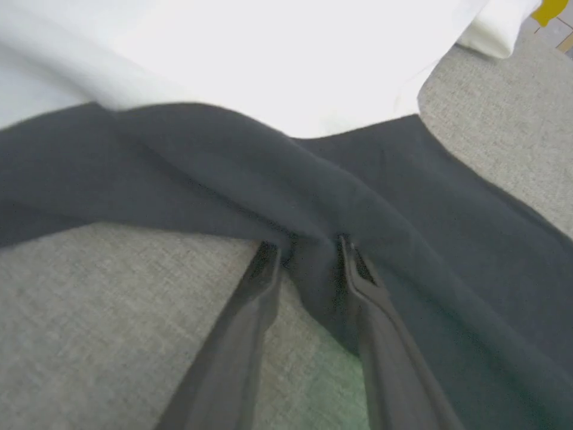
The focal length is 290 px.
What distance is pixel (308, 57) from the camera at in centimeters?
12.7 centimeters
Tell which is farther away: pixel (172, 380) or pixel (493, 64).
pixel (493, 64)
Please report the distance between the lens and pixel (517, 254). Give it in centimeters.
10.9 centimeters
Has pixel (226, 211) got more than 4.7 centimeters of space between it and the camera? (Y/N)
Y
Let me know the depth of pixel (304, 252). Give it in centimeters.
9.8 centimeters
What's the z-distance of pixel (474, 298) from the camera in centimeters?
10.0 centimeters
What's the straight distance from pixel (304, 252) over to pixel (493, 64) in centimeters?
14.7 centimeters
